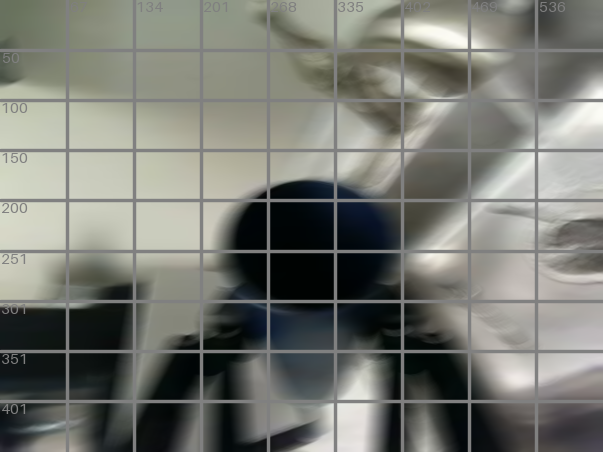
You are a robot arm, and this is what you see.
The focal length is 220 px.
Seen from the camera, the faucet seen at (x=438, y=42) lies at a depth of 132 mm.
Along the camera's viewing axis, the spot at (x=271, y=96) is 391 mm out.
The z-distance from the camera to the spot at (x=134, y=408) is 316 mm.
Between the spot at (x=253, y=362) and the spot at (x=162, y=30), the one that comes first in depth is the spot at (x=162, y=30).
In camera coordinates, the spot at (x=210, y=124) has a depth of 392 mm.
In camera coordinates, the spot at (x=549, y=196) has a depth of 364 mm.
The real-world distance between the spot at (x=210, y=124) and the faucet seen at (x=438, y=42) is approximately 369 mm.
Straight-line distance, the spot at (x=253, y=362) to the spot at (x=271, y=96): 499 mm.
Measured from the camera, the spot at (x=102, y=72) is 304 mm away.
